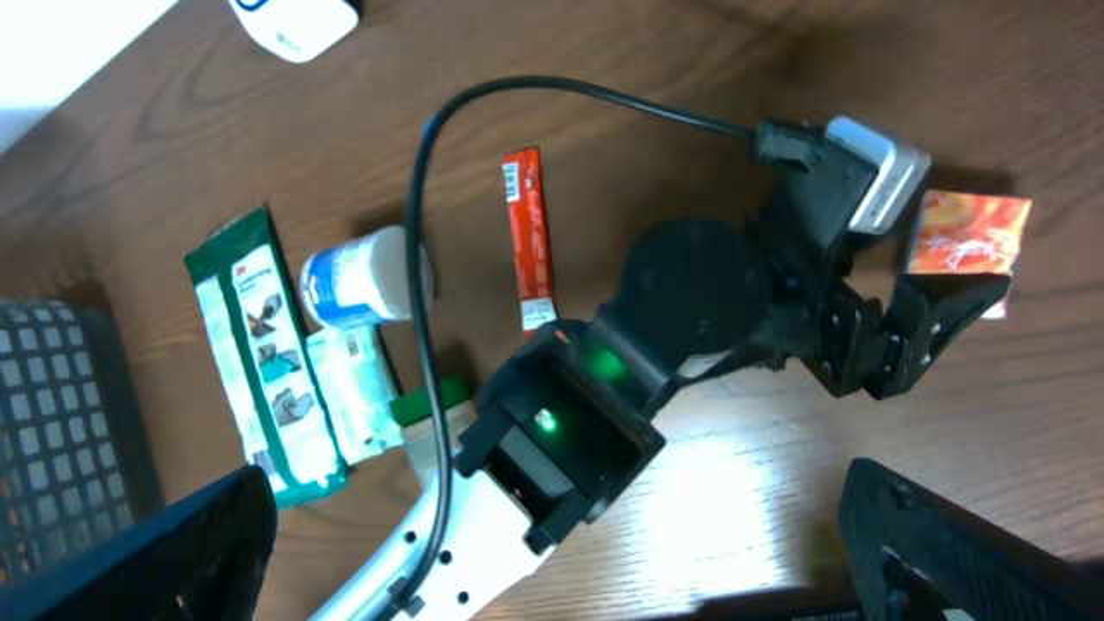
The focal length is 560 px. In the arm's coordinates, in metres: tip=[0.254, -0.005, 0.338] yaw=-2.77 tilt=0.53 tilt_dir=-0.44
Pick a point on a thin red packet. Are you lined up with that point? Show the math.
Thin red packet: at (523, 161)
Where the gripper would land: (723, 331)
Offset right in the picture ≈ -0.161 m
Offset up in the picture ≈ 0.136 m
Picture right, in the arm's axes = (cos(yaw), sin(yaw)) = (cos(-2.77), sin(-2.77)) = (-0.932, -0.363)
Picture up, in the arm's axes = (-sin(yaw), cos(yaw)) = (0.363, -0.932)
Move = offset right × picture right + offset up × picture up = -0.161 × (-0.932, -0.363) + 0.136 × (0.363, -0.932) = (0.199, -0.068) m
Target = tip + move = (0.254, -0.005) + (0.199, -0.068) = (0.453, -0.073) m
Length of the move = √(0.199² + (-0.068)²) = 0.210 m
Lined up (within 0.02 m)? 0.210 ≥ 0.02, so no
